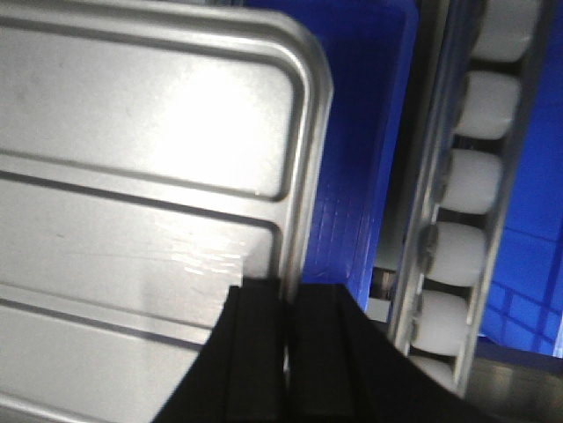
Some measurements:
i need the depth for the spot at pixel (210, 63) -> Close to 11.5 centimetres.
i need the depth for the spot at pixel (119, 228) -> Close to 12.9 centimetres.
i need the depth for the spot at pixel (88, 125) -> Close to 12.3 centimetres.
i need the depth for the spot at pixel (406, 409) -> Close to 6.6 centimetres.
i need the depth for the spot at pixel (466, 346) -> Close to 21.8 centimetres.
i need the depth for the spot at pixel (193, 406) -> Close to 6.9 centimetres.
